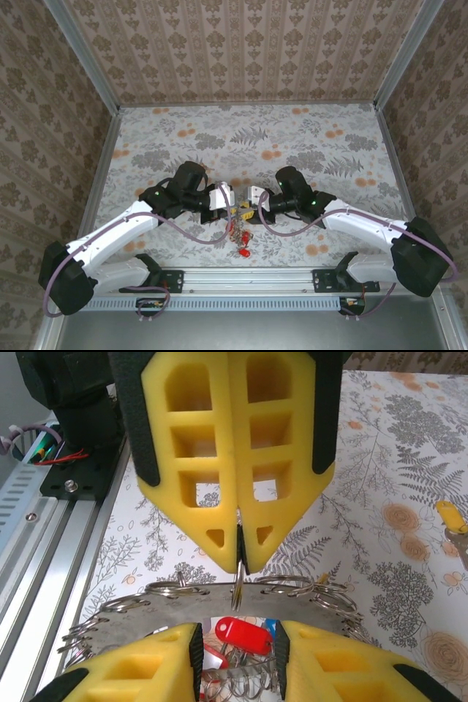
Fingertips to the yellow-headed key at [451, 516], what's the distance? -> Approx. 33.3 centimetres.
Estimate the straight-line distance from the gripper tips to the red-headed key at [245, 633]. -> Approx. 14.0 centimetres.
